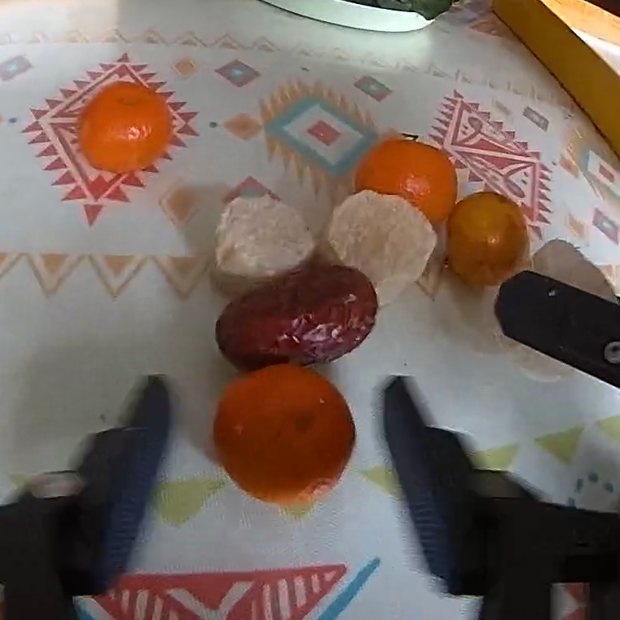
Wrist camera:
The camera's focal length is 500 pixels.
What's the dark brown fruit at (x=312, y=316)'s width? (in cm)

About 2.4 centimeters.

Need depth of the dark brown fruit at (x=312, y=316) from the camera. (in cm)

12.4 centimeters or so.

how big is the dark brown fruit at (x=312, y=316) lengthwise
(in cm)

Somewhere around 4.3 centimeters.

